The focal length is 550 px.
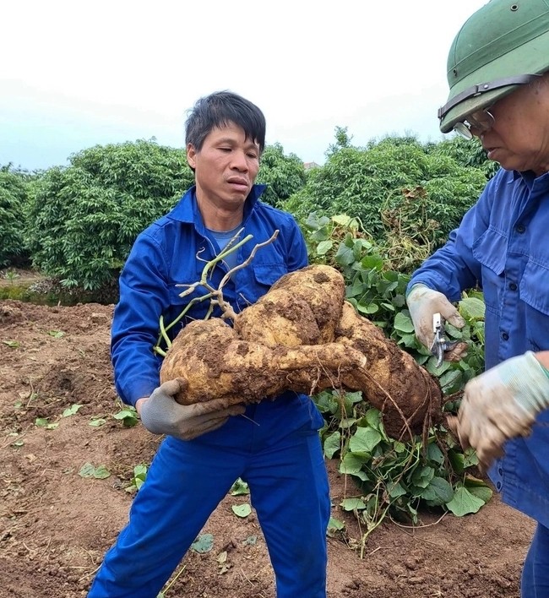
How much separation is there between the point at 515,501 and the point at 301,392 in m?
0.65

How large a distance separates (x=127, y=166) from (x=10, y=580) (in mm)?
6527

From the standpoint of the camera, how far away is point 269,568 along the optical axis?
2328mm

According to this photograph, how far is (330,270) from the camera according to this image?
178cm

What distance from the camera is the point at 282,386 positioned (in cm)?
157

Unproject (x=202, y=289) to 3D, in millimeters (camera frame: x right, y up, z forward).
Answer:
(-234, 31, 1774)

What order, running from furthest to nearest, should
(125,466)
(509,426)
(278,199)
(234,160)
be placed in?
(278,199) → (125,466) → (234,160) → (509,426)

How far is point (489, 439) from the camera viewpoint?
43.7 inches

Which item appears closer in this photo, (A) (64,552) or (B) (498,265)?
(B) (498,265)

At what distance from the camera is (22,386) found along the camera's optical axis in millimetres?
4234

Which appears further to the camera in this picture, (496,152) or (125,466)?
(125,466)

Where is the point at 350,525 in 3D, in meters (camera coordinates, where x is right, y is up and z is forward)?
(0.36, -1.07, 2.58)

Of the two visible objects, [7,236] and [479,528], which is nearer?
[479,528]

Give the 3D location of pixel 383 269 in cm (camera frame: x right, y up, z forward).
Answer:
(66, 18, 333)

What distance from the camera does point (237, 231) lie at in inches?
73.3

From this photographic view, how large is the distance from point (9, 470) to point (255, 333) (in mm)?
2334

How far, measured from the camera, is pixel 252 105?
1.84 metres

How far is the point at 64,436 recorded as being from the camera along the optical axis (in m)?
3.52

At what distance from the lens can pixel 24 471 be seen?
315 cm

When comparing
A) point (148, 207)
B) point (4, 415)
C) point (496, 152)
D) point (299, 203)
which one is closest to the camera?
point (496, 152)

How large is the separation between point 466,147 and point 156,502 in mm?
7108

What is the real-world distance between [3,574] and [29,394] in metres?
1.97

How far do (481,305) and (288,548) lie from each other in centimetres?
158
